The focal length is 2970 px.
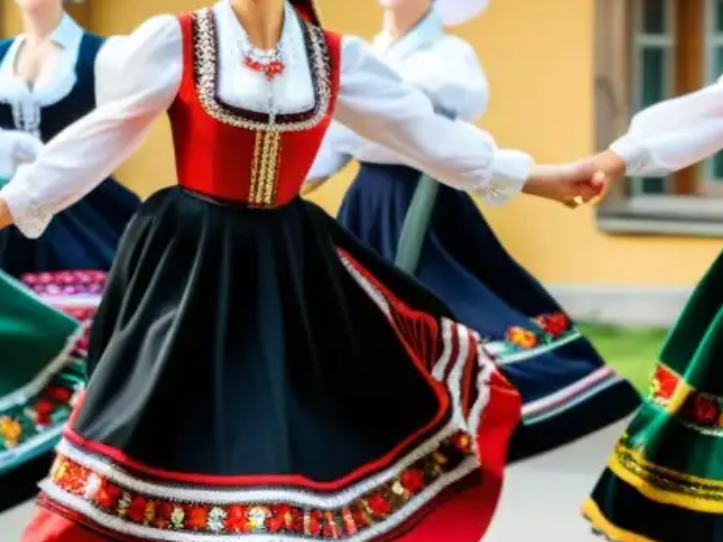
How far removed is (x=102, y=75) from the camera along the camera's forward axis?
19.3 ft

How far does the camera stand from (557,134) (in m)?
15.6

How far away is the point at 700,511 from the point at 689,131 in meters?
0.80

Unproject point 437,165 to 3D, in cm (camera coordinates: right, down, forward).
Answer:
(16, -22, 625)

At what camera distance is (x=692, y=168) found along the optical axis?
15574 mm

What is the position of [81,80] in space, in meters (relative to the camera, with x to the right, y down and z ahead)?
(-0.81, -0.55, 8.57)

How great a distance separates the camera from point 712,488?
19.7 feet

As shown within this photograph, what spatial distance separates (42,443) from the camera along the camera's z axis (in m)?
7.08

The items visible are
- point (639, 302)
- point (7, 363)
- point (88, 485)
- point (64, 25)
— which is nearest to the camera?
point (88, 485)

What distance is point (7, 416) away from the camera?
706 cm

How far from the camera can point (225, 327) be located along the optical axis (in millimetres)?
5804

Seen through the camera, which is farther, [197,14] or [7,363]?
[7,363]

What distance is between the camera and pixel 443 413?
601 cm

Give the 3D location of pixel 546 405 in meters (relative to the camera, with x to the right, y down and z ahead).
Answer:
(0.48, 0.35, 7.78)

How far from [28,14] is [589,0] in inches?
280

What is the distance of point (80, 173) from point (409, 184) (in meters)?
2.12

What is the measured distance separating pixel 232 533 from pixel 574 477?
15.4 ft

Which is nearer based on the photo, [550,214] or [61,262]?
[61,262]

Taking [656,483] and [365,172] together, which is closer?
[656,483]

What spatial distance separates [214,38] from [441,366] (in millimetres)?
836

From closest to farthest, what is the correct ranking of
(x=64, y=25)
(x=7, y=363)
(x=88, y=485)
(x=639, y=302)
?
(x=88, y=485)
(x=7, y=363)
(x=64, y=25)
(x=639, y=302)

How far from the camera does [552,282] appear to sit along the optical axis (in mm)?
15602

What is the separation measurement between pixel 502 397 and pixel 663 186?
9.79 metres
